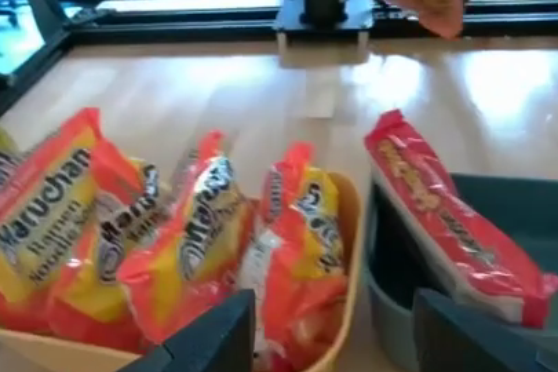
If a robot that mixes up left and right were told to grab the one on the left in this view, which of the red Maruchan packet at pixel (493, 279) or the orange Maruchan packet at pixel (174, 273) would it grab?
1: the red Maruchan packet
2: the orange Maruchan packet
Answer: 1
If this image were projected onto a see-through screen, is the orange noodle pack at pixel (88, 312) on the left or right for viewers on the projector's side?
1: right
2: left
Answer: 2
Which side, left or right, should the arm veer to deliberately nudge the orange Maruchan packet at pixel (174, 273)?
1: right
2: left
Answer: 2
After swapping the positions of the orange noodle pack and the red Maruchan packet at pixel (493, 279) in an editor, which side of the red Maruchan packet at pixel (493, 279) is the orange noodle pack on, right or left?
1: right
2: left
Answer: 1
